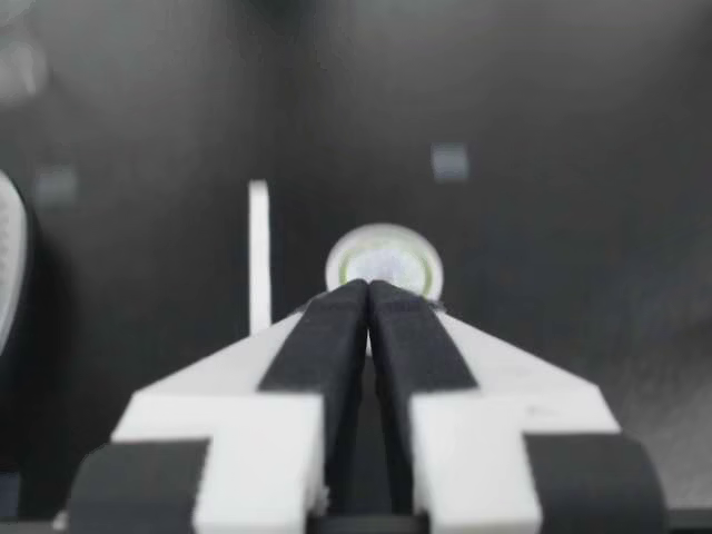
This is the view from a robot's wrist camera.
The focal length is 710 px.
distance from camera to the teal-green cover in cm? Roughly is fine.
No teal-green cover in view
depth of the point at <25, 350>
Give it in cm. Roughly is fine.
Roughly 32 cm
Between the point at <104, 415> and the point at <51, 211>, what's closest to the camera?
The point at <104, 415>
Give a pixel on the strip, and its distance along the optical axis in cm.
<258, 256>, 35 cm
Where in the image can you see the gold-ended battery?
No gold-ended battery visible
